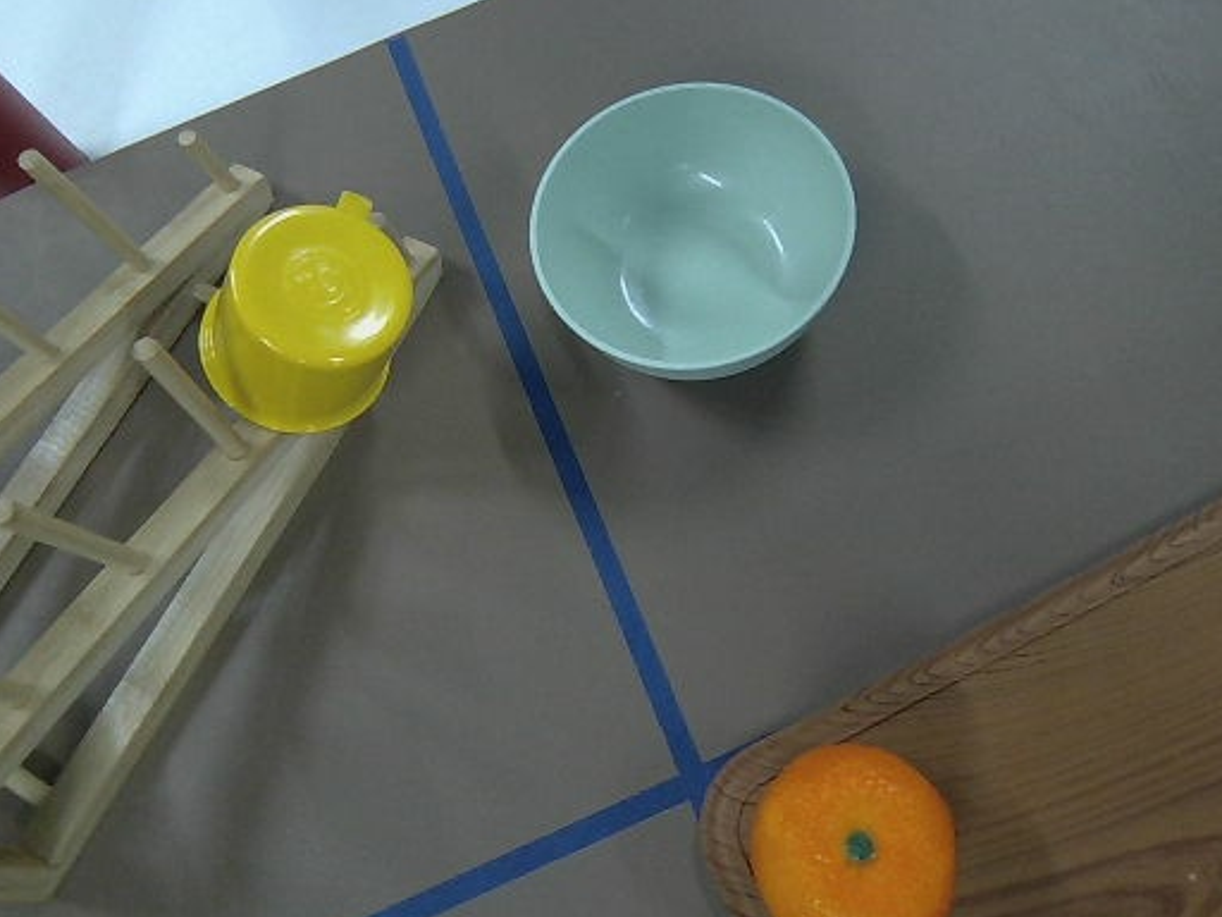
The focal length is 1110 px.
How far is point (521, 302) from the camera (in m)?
0.518
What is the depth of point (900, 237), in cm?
50.8
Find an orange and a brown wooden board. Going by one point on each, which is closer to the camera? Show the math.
Orange: at (850, 848), depth ≈ 35.8 cm
Brown wooden board: at (1180, 760), depth ≈ 40.6 cm
Compare the depths: 35.8 < 40.6
Closer: orange
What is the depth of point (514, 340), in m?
0.512
